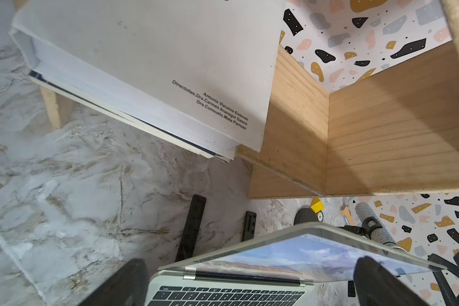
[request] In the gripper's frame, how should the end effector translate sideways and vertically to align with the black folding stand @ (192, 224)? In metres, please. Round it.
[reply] 0.12 to the left, 0.22 down
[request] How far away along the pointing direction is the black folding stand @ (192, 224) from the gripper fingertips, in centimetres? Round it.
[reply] 24
